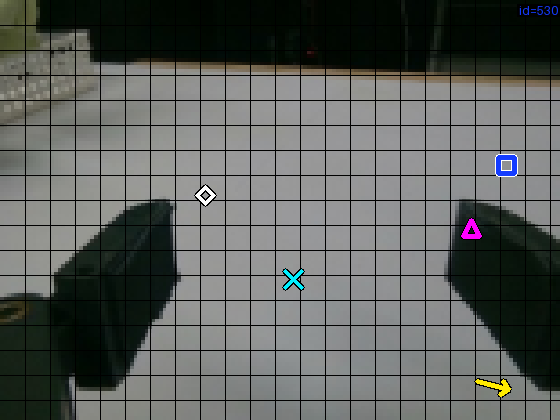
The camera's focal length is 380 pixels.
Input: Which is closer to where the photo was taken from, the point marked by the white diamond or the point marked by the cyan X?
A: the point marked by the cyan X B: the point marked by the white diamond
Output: A
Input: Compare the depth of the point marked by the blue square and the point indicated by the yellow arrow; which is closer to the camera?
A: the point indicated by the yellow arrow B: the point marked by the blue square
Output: A
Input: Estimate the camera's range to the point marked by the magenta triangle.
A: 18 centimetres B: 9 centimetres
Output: B
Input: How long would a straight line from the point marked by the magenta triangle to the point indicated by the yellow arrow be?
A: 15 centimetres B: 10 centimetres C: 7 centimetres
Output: B
